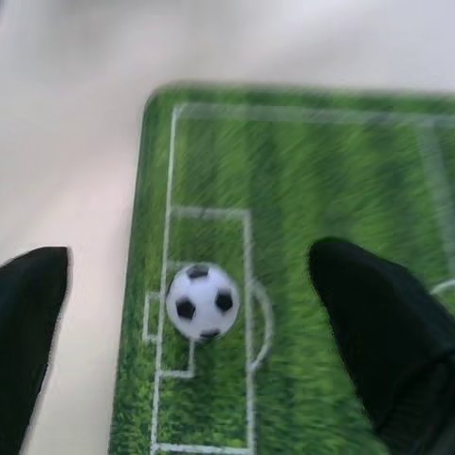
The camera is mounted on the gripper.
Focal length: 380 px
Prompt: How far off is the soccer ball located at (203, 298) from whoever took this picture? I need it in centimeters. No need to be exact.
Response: 12

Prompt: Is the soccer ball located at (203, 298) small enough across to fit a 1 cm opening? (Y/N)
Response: N

